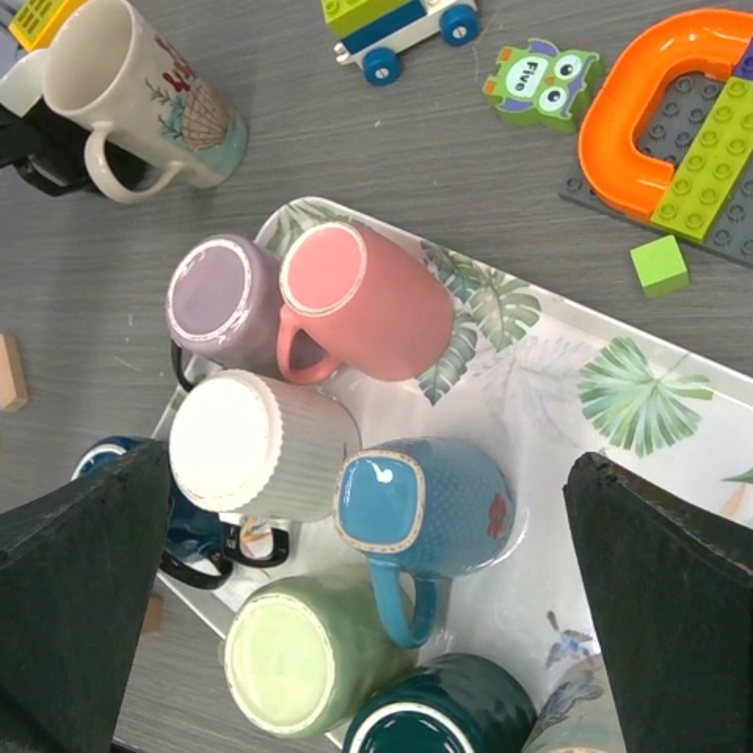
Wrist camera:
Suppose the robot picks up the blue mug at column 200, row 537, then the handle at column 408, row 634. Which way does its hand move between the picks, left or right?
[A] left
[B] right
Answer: [B] right
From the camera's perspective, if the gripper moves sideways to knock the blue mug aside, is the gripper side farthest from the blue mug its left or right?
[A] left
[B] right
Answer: [B] right
